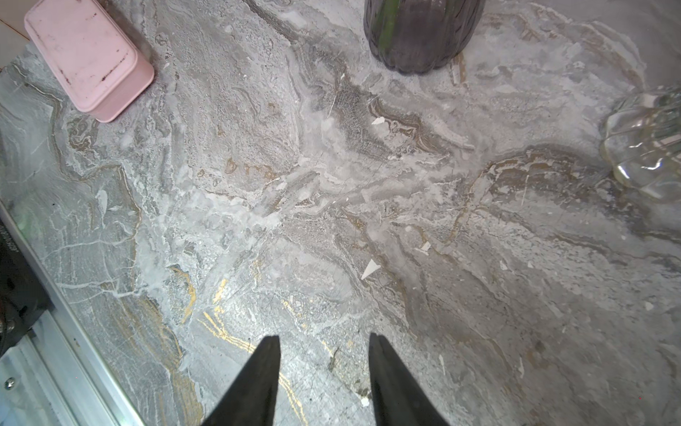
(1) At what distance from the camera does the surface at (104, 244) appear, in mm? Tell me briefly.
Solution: I'd estimate 242 mm.
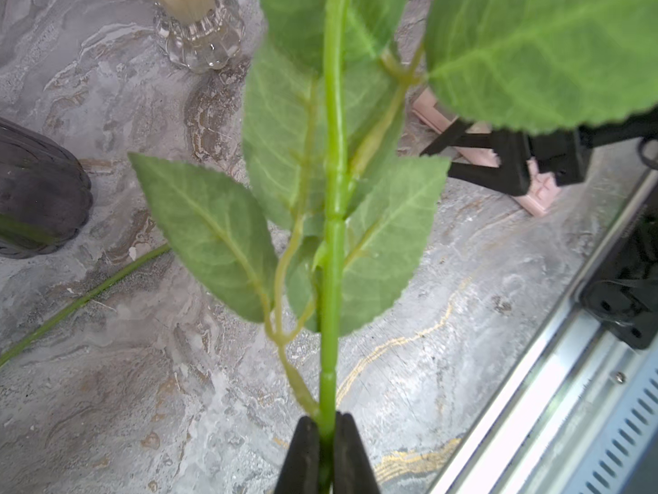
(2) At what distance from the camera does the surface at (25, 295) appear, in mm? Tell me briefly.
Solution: I'd estimate 268 mm.
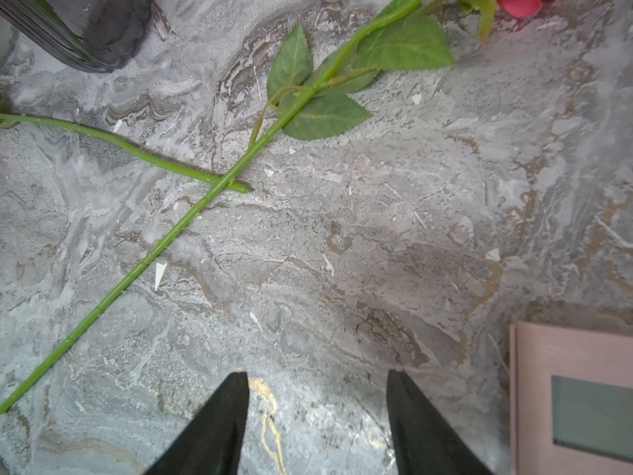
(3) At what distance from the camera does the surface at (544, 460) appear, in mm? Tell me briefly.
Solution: I'd estimate 100 mm.
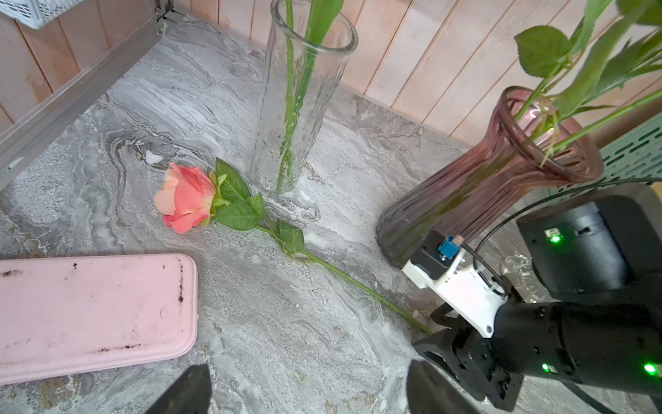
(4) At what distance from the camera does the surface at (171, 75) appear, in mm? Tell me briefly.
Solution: I'd estimate 407 mm.
